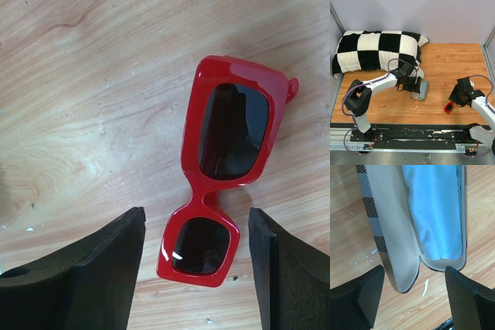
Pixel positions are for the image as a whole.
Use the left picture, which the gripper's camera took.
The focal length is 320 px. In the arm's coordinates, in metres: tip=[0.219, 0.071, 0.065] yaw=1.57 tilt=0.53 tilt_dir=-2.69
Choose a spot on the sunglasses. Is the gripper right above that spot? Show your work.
Sunglasses: at (224, 158)
Going straight down, the gripper lands at: (207, 197)
Offset right in the picture ≈ 0.009 m
Offset up in the picture ≈ 0.023 m
Picture right, in the arm's axes = (cos(yaw), sin(yaw)) = (cos(1.57), sin(1.57)) = (0.001, 1.000)
Picture up, in the arm's axes = (-sin(yaw), cos(yaw)) = (-1.000, 0.001)
Move = offset right · picture right + offset up · picture up = 0.009 · (0.001, 1.000) + 0.023 · (-1.000, 0.001) = (-0.023, 0.009) m
Target = tip + move = (0.219, 0.071) + (-0.023, 0.009) = (0.196, 0.080) m
Length of the move = √((-0.023)² + 0.009²) = 0.025 m
Lined up (within 0.02 m)? 0.025 ≥ 0.02, so no
